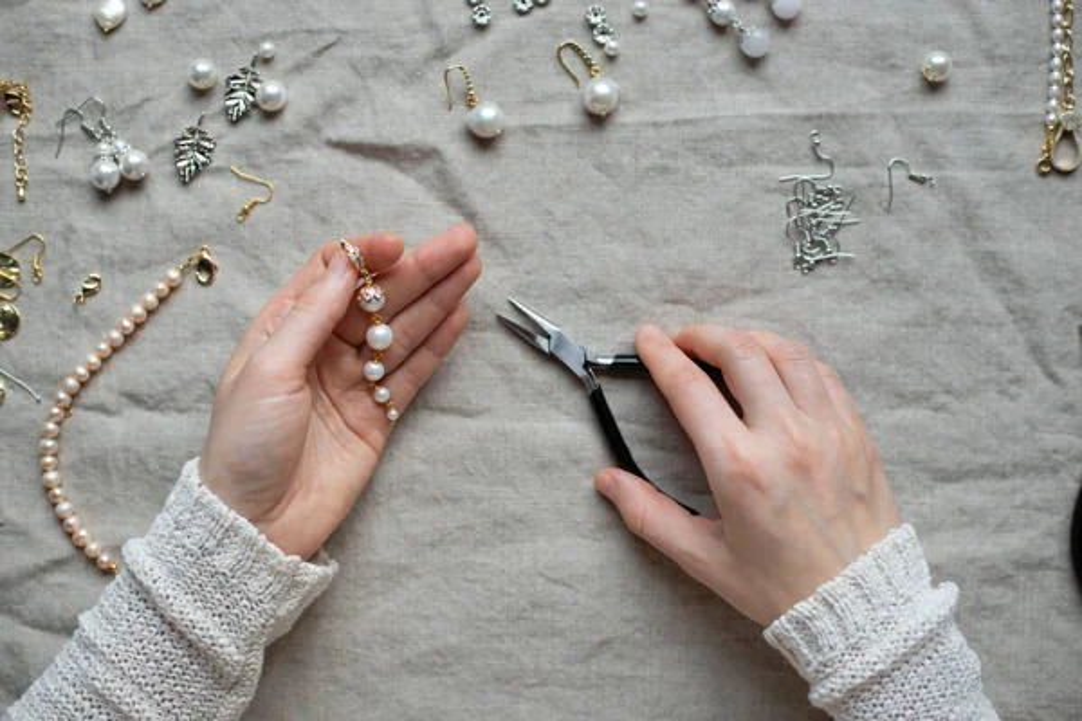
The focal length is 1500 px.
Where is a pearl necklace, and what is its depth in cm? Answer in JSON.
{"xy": [78, 383], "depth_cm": 55.9}
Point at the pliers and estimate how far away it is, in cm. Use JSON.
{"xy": [588, 379], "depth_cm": 55.0}
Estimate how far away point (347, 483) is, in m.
0.540
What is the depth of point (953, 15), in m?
0.564
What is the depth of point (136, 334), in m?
0.562
